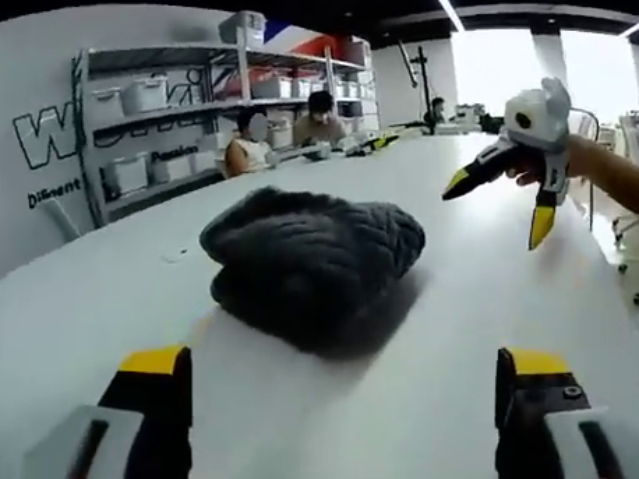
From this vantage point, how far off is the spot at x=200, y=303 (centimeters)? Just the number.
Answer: 30.5
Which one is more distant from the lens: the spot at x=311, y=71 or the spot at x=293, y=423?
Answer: spot at x=311, y=71
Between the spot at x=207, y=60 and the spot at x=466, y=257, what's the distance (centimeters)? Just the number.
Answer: 310.6
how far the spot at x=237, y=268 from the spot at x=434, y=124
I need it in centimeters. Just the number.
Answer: 234.9
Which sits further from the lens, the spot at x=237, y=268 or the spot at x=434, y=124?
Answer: spot at x=434, y=124
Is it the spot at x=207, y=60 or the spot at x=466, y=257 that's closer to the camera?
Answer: spot at x=466, y=257
